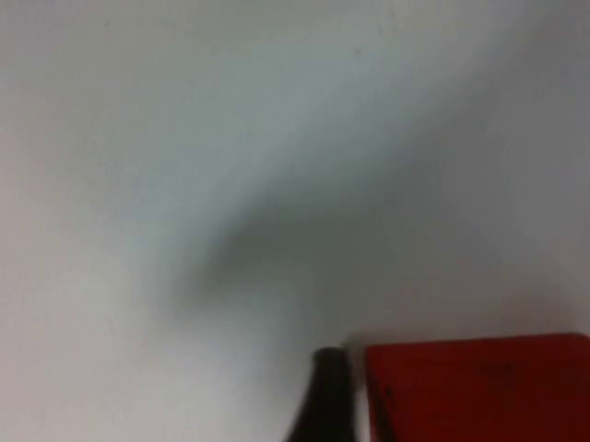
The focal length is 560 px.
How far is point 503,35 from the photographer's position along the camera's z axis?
0.358ft

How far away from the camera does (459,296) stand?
12.1 cm

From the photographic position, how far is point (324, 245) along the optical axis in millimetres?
118

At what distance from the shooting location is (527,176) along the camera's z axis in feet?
0.379

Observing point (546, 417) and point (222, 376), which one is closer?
point (546, 417)

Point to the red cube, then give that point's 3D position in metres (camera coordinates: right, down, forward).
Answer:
[479,388], at (0.035, 0.028, 0.105)

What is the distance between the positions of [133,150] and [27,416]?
2.51 inches

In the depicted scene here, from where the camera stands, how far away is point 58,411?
4.89 inches

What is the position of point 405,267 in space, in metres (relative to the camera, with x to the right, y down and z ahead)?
(0.024, 0.006, 0.119)

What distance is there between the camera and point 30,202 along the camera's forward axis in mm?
114

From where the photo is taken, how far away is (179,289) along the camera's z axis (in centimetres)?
11.9

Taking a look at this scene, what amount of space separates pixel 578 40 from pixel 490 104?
0.066 feet

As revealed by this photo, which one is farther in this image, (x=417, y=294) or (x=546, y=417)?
(x=417, y=294)

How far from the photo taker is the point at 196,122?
0.365 feet

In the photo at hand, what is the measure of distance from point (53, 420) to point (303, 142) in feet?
0.268

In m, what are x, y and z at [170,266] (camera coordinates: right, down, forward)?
(-0.026, 0.006, 0.118)
